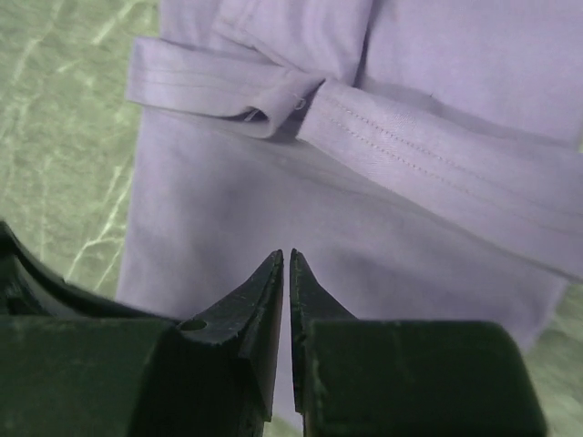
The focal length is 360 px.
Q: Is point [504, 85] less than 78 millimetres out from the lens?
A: Nope
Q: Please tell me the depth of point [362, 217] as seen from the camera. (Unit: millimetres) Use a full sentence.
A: Relative to the camera, point [362, 217] sits at a depth of 183 millimetres.
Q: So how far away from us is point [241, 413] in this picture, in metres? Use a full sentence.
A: From the lens, point [241, 413] is about 0.08 metres away.
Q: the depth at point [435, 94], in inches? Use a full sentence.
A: Seen from the camera, point [435, 94] lies at a depth of 6 inches.
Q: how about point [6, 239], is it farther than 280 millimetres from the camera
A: Nope
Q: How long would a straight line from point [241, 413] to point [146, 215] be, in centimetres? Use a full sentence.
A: The distance separating point [241, 413] and point [146, 215] is roughly 20 centimetres.
